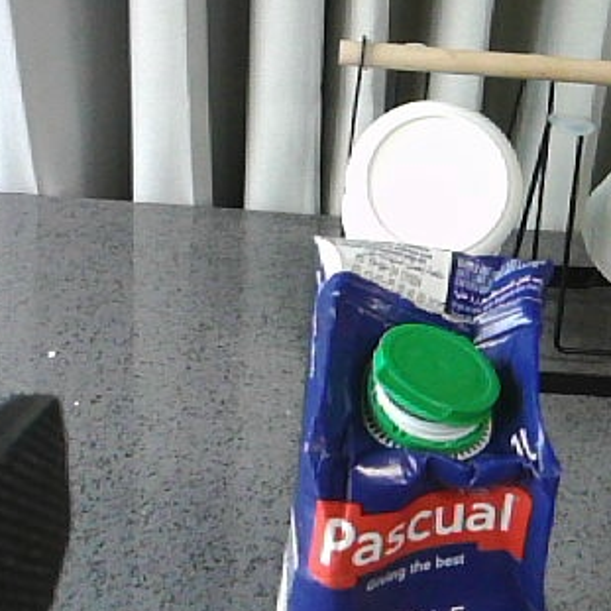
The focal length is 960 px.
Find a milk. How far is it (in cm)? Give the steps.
Position in the image: (425, 560)
Edge pixels: (298, 474), (554, 505)
Size in pixels = √((554 − 298)² + (505 − 474)²) = 258 px
Physical size ≈ 5.7 cm
Distance from the camera = focal length × physical size / size in pixels = 960 × 5.7 / 258 = 21.2 cm
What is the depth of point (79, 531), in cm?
42.1
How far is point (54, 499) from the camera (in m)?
0.094
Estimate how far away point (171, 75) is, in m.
0.670
